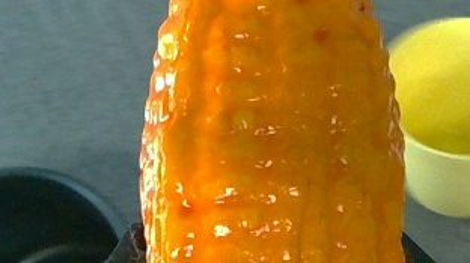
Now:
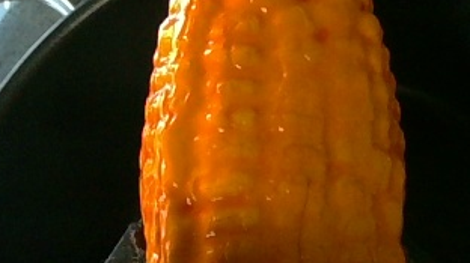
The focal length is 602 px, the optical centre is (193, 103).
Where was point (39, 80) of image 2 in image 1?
out of view
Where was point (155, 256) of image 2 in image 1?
on the gripper
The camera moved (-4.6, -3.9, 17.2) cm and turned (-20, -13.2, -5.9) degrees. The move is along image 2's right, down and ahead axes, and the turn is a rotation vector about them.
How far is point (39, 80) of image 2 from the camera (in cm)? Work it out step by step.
Match in image 1: out of view, so can't triangulate
Depth by eye: about 17.5 cm
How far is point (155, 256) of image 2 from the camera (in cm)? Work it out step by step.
Match in image 1: it moves with the camera, so can't triangulate
Depth by eye: about 7.9 cm
